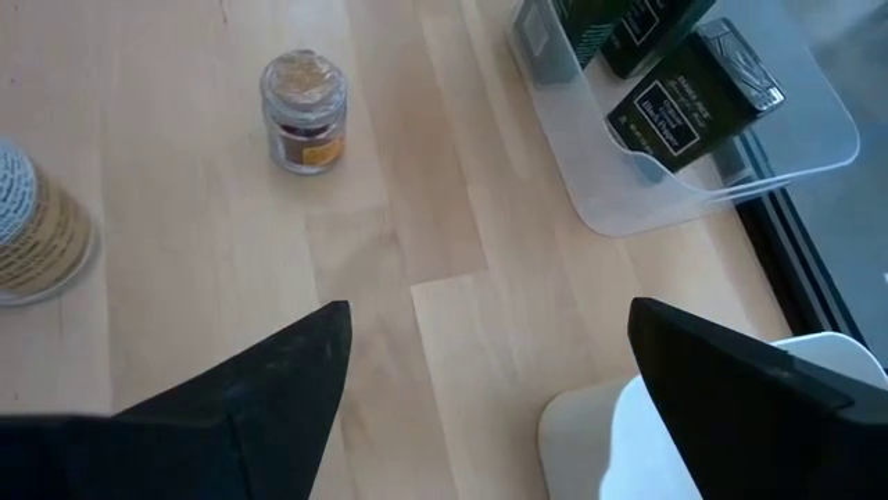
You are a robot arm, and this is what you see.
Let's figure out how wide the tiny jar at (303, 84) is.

The estimated width of the tiny jar at (303, 84) is 37 millimetres.

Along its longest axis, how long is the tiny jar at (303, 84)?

Along its longest axis, the tiny jar at (303, 84) measures 64 millimetres.

